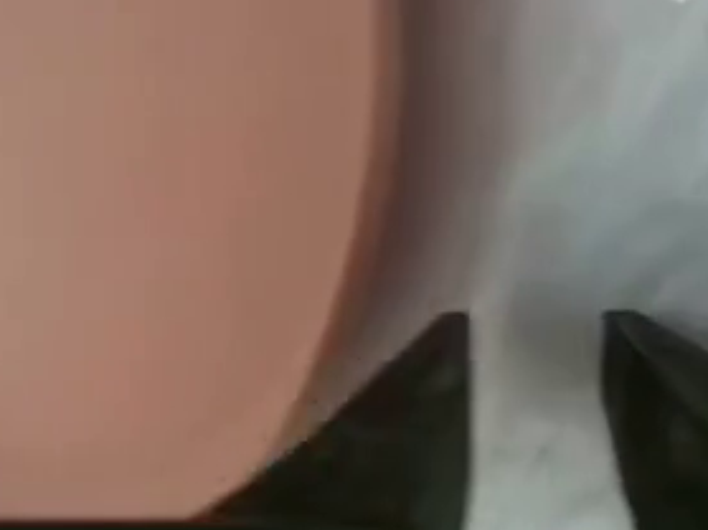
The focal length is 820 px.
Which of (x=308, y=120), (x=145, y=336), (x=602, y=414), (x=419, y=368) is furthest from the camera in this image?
(x=145, y=336)

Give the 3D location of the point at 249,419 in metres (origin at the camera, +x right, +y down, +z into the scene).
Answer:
(-0.017, 0.027, 0.148)

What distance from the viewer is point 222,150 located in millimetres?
147

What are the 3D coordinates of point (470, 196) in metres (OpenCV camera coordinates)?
(0.017, -0.010, 0.121)

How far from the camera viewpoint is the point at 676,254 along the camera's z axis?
0.105 m

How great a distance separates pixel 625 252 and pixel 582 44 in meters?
0.029

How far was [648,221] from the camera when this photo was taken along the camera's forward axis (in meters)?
0.106

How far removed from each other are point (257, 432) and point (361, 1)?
7.4 centimetres

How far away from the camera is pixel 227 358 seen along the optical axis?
151 mm

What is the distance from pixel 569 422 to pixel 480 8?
61 millimetres

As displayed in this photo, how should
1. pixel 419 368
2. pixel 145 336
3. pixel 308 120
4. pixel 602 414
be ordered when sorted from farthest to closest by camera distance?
pixel 145 336
pixel 308 120
pixel 602 414
pixel 419 368

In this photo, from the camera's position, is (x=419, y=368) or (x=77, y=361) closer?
(x=419, y=368)

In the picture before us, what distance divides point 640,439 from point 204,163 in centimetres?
9.1

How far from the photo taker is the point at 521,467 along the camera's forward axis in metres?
0.122

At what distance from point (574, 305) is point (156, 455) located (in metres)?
0.090

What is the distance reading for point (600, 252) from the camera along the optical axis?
110 mm

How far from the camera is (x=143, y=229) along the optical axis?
0.161 metres

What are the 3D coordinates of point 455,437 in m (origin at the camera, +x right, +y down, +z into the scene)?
(0.010, 0.017, 0.084)

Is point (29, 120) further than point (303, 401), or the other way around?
point (29, 120)

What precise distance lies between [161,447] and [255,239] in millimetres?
47

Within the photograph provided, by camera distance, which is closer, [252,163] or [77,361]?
[252,163]

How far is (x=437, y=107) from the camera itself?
4.84 inches

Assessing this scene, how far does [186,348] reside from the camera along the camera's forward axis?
15.8 cm
